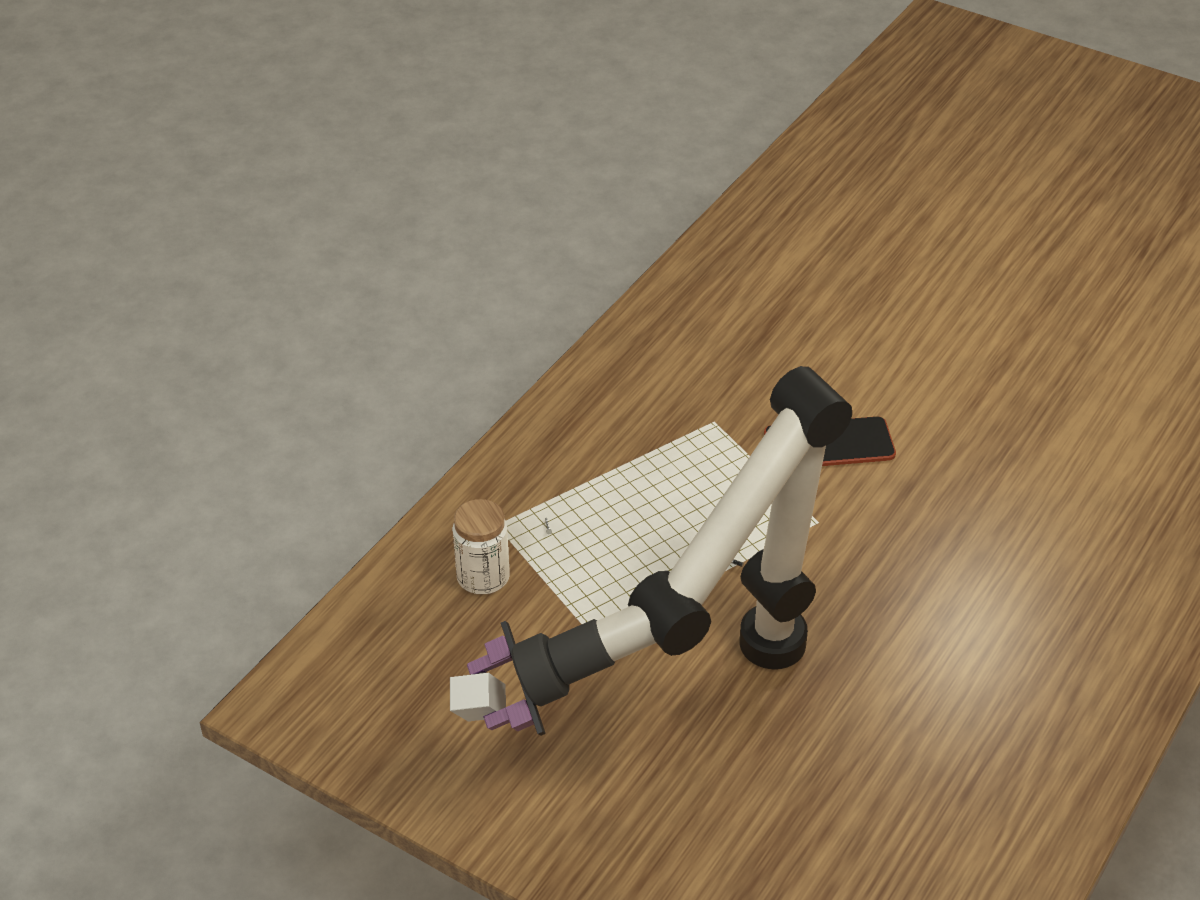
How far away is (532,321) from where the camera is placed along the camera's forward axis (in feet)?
11.638

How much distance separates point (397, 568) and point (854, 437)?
0.606 meters

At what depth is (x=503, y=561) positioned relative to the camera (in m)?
2.221

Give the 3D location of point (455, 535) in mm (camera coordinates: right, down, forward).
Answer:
(-167, 99, 2197)

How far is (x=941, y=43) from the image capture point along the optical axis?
121.94 inches

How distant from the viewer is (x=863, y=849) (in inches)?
78.36

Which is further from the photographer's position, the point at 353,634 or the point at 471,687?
the point at 353,634

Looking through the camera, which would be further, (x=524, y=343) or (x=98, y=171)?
(x=98, y=171)

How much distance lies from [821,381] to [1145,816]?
3.800ft

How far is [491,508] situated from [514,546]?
114 mm

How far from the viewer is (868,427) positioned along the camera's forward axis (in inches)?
95.94

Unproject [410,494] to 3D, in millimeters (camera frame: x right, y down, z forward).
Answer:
(-321, 75, 3225)

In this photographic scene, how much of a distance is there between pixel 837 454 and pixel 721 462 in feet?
0.481

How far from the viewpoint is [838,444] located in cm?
241.5

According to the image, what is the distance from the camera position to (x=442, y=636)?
7.222 ft

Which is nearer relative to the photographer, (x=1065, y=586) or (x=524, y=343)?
(x=1065, y=586)

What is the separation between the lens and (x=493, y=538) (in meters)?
2.185
